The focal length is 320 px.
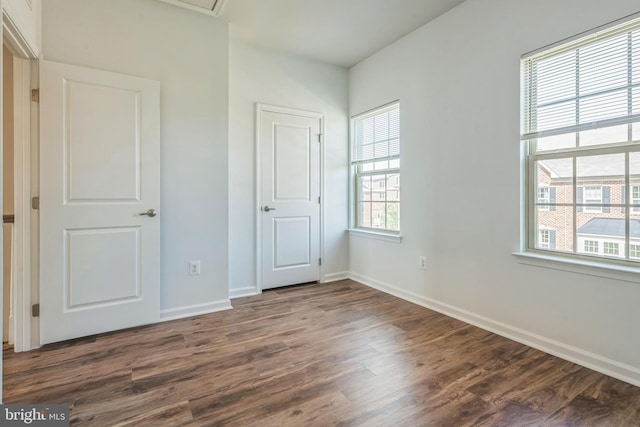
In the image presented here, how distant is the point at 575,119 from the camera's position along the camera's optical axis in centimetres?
215

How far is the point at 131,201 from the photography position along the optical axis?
261cm

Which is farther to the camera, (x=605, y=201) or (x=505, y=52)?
(x=505, y=52)

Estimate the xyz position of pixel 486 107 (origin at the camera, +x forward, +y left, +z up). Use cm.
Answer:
(261, -136, 87)

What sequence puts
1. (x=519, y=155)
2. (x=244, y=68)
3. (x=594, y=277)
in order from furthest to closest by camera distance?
(x=244, y=68) → (x=519, y=155) → (x=594, y=277)

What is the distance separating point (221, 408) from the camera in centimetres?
166

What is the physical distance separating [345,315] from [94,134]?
8.38ft

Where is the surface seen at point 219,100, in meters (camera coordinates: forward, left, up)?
(3.05, 0.96, 1.08)

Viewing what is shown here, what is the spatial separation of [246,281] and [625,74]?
349 cm

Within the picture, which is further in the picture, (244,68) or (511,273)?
(244,68)

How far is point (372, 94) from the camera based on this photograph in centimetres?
382

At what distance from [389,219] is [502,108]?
1.63 meters

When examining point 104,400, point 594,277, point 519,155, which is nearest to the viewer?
point 104,400

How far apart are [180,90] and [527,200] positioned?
3.03 metres

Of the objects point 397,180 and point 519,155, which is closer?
point 519,155

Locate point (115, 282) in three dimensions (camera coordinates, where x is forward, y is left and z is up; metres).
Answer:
(2.56, 1.64, -0.55)

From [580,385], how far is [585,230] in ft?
3.18

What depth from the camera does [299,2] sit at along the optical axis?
9.12 feet

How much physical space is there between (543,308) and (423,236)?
1.16 metres

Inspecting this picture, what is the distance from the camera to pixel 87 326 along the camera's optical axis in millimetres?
2486

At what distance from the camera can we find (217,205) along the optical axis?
3.06 m

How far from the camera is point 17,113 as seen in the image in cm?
225

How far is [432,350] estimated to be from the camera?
2264 millimetres
